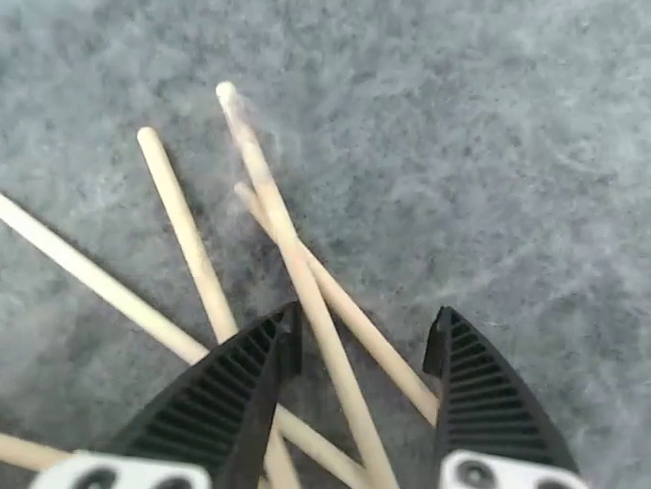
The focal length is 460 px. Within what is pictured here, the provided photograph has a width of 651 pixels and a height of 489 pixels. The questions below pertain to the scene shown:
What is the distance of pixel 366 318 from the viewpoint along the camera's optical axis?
0.136m

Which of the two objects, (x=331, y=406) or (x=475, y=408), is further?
(x=331, y=406)

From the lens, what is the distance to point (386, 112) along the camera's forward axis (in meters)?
0.149

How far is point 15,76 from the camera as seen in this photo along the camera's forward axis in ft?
0.500

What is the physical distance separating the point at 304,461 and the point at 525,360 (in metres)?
0.071

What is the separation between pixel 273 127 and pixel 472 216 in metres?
0.069

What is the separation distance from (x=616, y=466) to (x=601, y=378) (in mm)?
26

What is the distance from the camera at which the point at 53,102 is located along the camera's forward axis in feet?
0.496

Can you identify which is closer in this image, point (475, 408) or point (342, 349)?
point (475, 408)

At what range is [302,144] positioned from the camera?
148mm

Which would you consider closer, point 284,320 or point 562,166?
point 284,320

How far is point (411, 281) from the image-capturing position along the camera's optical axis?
14.2 cm

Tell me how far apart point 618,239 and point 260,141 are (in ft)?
0.379

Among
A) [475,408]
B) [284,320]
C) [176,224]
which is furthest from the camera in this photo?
[176,224]

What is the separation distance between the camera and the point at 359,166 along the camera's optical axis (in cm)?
14.7

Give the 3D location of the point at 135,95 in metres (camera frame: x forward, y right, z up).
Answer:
(0.151, -0.061, 0.048)

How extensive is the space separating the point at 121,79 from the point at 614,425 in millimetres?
185

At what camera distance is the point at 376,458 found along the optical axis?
0.418 feet

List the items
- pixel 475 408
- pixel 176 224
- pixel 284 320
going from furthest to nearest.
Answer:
pixel 176 224, pixel 284 320, pixel 475 408

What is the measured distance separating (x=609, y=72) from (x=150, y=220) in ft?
0.508

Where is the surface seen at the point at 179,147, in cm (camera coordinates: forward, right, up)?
(14.9, -4.6, 3.1)

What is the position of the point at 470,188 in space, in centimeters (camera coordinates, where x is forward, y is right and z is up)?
(14.5, 4.6, 1.7)

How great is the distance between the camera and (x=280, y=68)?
151 mm
